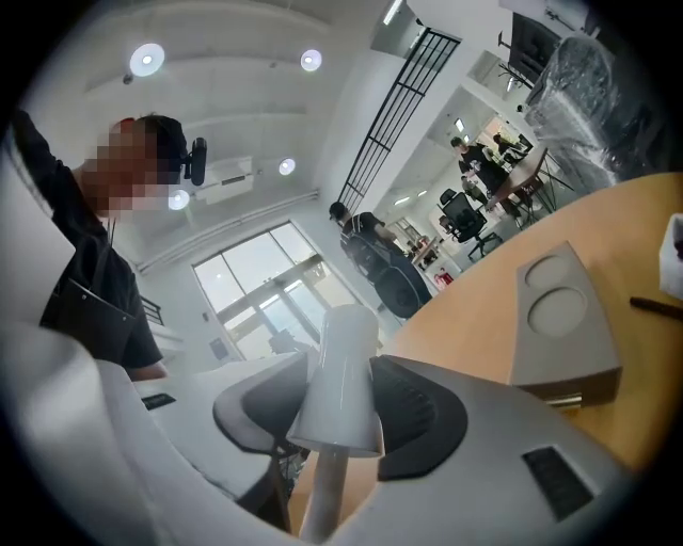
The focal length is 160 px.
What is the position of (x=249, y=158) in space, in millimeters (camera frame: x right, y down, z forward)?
(-3338, -4183, 4743)

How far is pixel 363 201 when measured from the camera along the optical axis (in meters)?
6.49

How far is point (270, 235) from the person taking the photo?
23.748ft

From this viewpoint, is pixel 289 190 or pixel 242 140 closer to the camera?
pixel 242 140

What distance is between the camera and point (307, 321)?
605.9 cm

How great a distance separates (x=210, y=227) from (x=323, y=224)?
5245 millimetres

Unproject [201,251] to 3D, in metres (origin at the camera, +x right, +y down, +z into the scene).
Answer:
(-5.739, -0.840, 5.420)

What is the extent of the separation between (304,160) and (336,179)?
2.24 meters

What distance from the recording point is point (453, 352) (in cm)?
44.7

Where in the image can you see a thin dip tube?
[323,496]

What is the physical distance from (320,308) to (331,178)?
604.6 centimetres

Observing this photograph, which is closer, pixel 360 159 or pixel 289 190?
pixel 360 159

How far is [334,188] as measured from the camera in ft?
23.69

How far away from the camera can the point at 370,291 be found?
23.797 feet

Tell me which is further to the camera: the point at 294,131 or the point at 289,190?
the point at 289,190

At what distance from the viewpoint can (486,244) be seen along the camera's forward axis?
2.97 metres

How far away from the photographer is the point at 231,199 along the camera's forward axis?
245.98 inches

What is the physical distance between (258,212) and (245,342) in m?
5.37
